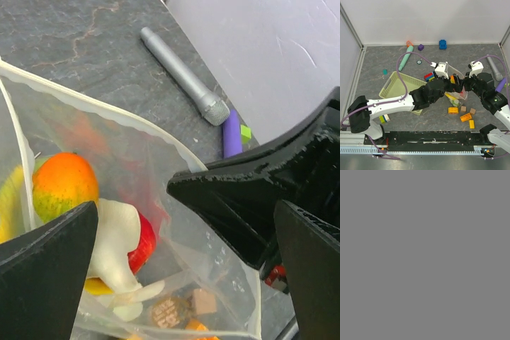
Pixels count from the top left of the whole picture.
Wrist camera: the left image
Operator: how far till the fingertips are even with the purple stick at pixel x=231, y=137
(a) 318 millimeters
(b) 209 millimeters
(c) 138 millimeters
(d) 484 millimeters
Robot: a
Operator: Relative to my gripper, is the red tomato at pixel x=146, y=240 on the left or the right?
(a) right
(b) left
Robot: b
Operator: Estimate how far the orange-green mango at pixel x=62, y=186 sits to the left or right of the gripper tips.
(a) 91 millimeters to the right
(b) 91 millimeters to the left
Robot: b
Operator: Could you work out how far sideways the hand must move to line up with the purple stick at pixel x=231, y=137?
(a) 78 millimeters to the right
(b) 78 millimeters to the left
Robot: a
